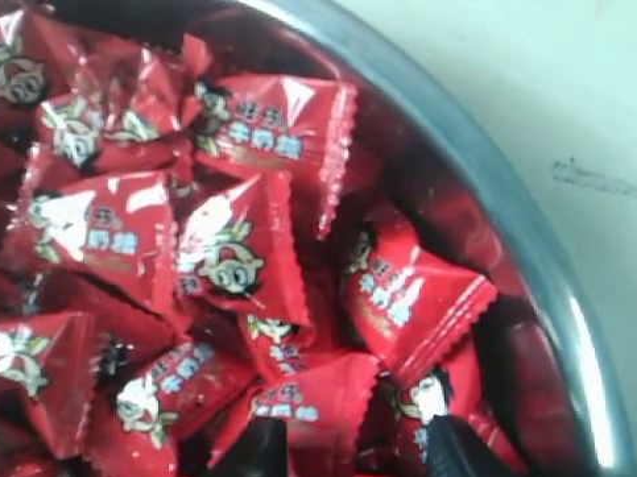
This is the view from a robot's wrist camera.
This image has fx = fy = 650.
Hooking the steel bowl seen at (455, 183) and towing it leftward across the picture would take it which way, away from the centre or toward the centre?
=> toward the centre
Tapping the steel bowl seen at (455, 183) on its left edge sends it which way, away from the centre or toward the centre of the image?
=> away from the centre
